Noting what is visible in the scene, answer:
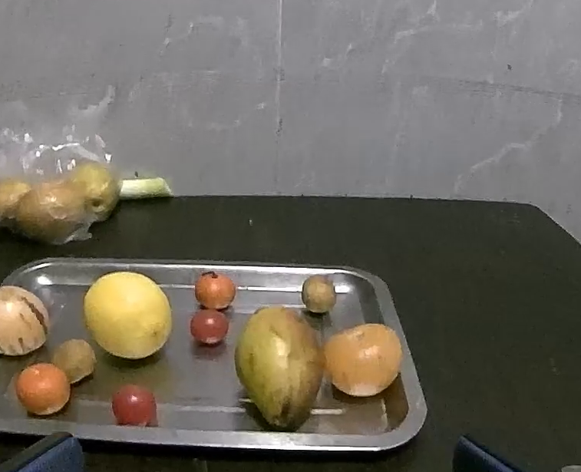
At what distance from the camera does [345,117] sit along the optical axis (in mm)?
630

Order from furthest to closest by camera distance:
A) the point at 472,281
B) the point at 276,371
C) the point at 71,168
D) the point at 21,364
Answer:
the point at 71,168 > the point at 472,281 > the point at 21,364 > the point at 276,371

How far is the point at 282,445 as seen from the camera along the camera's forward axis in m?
0.291

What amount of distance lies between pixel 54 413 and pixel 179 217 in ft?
1.022

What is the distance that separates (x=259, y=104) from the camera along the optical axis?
2.031 ft

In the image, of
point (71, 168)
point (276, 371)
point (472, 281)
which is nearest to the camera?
point (276, 371)

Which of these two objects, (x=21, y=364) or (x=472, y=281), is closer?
(x=21, y=364)

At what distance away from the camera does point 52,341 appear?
387mm

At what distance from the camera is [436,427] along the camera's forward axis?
0.327 meters

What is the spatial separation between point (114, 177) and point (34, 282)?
0.173 m

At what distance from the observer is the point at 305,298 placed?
16.85 inches

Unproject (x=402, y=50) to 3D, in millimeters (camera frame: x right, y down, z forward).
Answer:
(123, -206, 600)

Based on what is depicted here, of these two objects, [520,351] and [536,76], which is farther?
[536,76]

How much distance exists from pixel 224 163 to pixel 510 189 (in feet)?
1.139

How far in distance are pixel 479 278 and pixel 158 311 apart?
11.58 inches

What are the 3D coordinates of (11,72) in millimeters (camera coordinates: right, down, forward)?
(-313, -193, 578)

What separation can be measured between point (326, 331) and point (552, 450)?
0.603 ft

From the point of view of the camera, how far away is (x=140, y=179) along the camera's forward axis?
63.6 cm

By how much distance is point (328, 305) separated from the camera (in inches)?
16.77

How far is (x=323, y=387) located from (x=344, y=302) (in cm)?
11.2

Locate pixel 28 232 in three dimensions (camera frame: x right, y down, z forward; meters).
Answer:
(-0.257, -0.008, 0.524)

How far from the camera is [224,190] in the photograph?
25.86 inches

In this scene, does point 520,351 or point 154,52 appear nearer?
point 520,351
